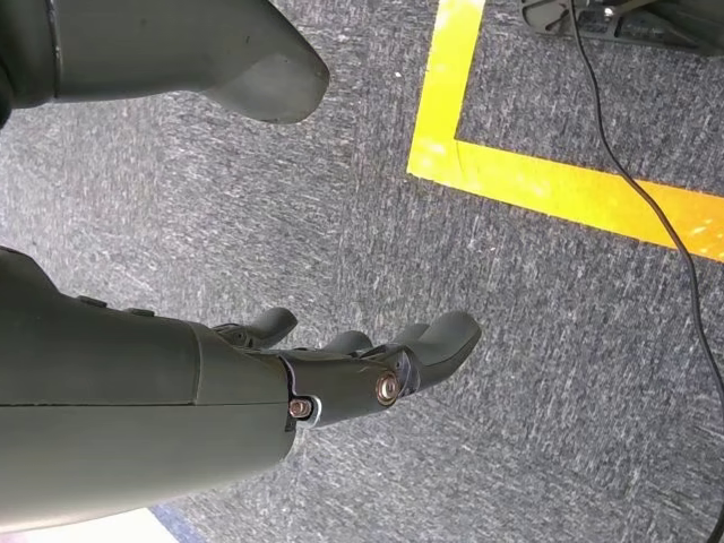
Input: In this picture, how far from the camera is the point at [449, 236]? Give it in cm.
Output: about 46.4 centimetres
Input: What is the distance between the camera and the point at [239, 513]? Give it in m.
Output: about 0.663 metres
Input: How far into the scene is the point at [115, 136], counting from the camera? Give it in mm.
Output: about 682 millimetres
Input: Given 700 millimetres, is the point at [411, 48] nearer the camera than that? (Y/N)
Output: Y
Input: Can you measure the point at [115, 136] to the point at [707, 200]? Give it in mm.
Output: about 679 millimetres
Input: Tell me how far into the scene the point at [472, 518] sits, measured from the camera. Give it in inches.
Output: about 19.5 inches
